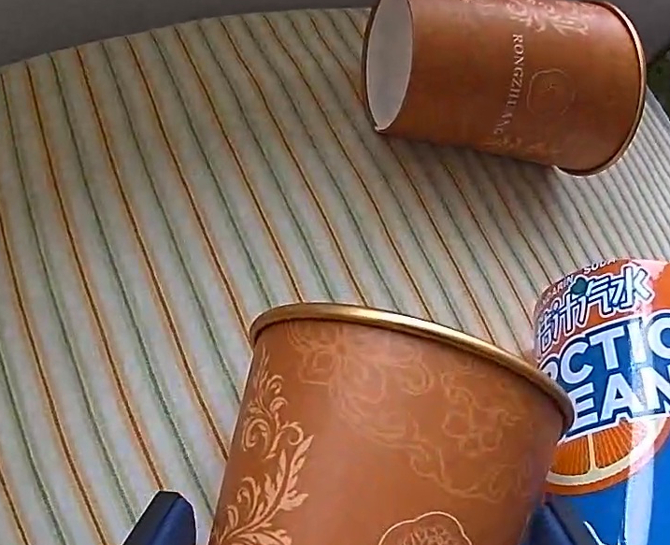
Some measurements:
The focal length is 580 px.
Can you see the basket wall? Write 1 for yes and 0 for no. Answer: 0
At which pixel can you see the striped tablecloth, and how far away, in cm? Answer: x=56, y=251, 14.6 cm
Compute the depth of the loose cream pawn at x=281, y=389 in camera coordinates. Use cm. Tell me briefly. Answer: There isn't a loose cream pawn in this view.
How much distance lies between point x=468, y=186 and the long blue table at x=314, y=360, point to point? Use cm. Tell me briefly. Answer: This photo doesn't show any long blue table.
